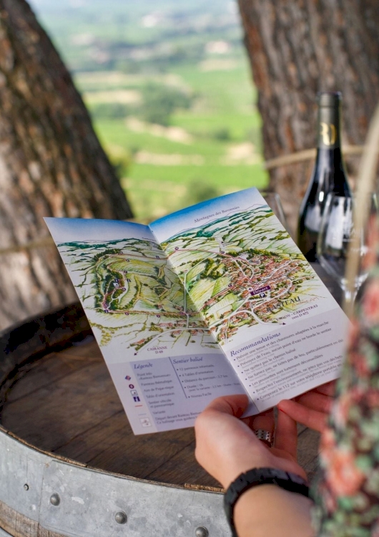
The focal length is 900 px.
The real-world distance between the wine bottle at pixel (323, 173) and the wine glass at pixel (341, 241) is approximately 14 cm.
